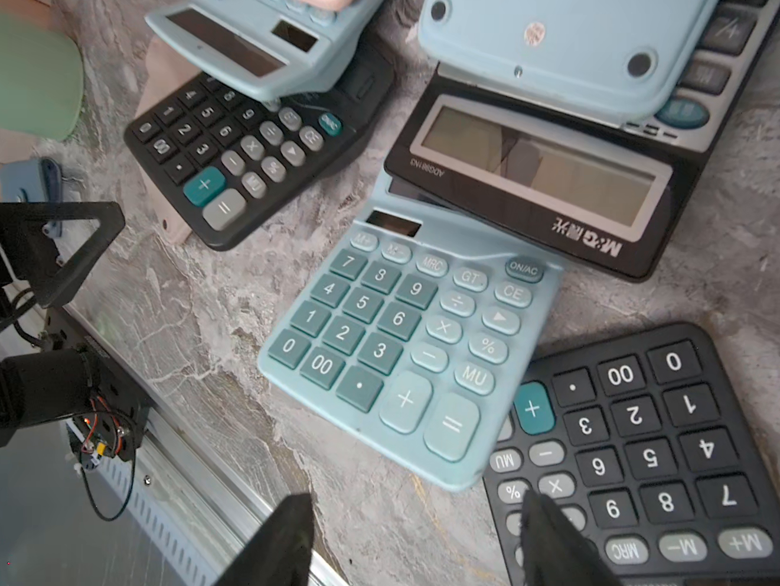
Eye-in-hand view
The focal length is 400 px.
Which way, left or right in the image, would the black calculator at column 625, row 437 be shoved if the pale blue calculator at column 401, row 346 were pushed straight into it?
right
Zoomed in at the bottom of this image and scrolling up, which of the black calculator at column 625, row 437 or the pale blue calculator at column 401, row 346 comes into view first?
the black calculator
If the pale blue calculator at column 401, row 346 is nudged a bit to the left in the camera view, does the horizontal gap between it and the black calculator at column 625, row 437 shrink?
no
